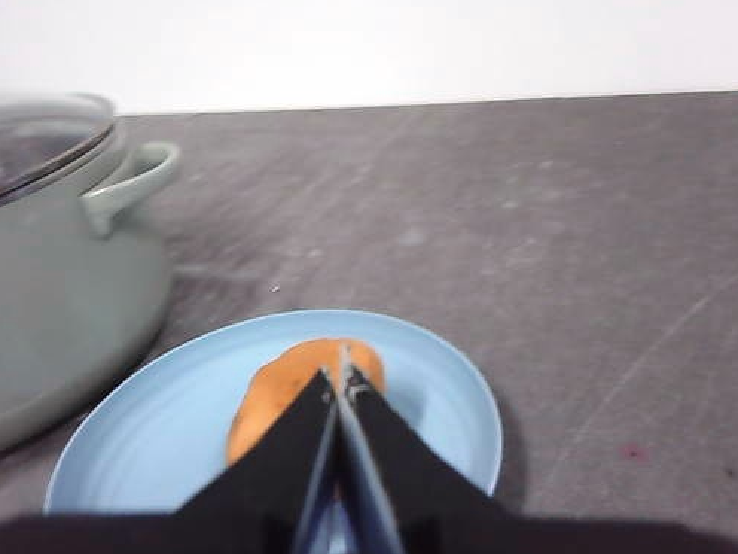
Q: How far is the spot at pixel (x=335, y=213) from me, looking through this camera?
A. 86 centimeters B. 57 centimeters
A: B. 57 centimeters
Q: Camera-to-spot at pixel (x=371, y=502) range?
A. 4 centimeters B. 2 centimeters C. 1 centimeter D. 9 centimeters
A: D. 9 centimeters
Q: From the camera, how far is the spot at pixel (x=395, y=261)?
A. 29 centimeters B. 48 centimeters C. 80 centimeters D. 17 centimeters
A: B. 48 centimeters
